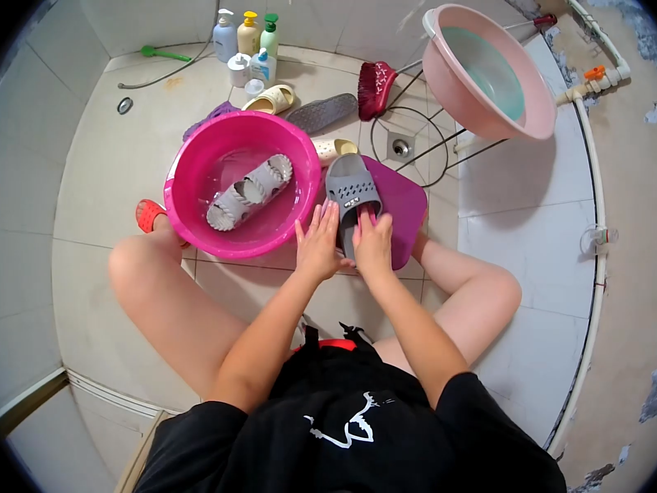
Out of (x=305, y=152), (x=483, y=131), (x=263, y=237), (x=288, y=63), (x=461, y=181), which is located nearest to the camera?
(x=483, y=131)

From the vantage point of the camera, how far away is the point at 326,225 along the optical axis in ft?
1.683

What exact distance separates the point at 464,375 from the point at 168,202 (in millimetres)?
708

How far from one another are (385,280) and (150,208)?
2.401ft

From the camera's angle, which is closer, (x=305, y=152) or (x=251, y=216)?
(x=305, y=152)

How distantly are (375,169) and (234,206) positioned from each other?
384mm

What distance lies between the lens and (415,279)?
0.931 metres

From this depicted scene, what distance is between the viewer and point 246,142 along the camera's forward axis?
28.45 inches

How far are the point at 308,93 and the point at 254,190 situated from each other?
0.457 meters

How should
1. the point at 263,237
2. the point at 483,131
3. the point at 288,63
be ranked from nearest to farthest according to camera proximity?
1. the point at 483,131
2. the point at 263,237
3. the point at 288,63

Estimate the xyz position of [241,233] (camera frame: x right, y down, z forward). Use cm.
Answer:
(-25.4, -3.7, 70.8)

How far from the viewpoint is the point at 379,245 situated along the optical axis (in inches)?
18.19

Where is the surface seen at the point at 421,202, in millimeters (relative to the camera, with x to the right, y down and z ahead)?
(236, -112, 602)

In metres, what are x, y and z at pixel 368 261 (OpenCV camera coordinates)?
(0.072, 0.027, 0.459)

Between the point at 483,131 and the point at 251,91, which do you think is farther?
the point at 251,91

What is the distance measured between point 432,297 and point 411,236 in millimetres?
421

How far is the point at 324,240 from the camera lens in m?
0.485

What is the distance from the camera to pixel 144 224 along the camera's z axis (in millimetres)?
648

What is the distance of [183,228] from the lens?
0.548 m

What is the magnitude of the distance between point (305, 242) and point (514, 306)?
0.483 metres

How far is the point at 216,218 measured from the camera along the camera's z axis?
26.95 inches

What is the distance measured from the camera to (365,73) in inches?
34.53

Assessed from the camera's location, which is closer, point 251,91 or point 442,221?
point 251,91
